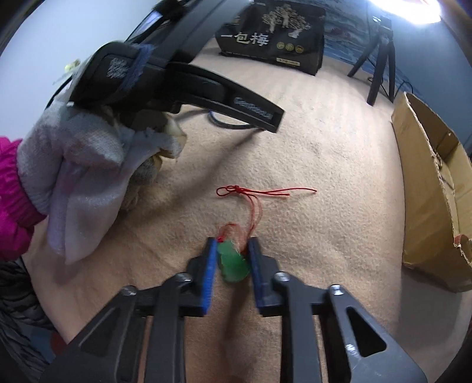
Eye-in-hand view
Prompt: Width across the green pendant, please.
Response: 1.6 cm

